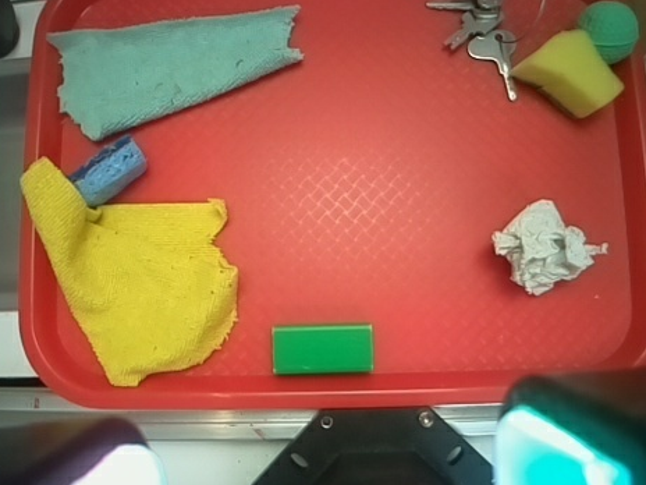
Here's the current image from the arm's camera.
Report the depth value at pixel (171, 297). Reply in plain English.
286 millimeters, roughly.
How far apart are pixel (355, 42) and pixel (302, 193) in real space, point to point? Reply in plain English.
I get 111 millimeters.
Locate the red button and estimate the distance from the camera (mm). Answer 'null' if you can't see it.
null
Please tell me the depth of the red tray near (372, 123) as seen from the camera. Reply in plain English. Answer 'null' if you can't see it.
Depth: 311 millimeters.
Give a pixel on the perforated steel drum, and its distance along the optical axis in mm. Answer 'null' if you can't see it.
null
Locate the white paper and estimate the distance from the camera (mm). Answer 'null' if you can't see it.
(543, 244), 255 millimeters
